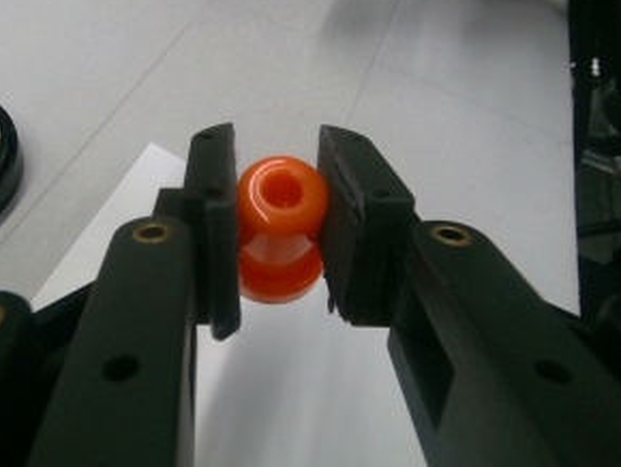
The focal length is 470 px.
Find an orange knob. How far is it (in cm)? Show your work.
Position in the image: (283, 200)
Endpoints: (282, 157), (282, 300)
Size in pixels = 300 - 157 = 143 px
Actual size ≈ 3.2 cm
Depth = focal length · actual size / size in pixels = 470 · 3.2 / 143 = 10.5 cm
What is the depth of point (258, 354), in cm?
14.9
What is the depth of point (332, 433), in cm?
13.9
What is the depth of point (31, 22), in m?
0.22
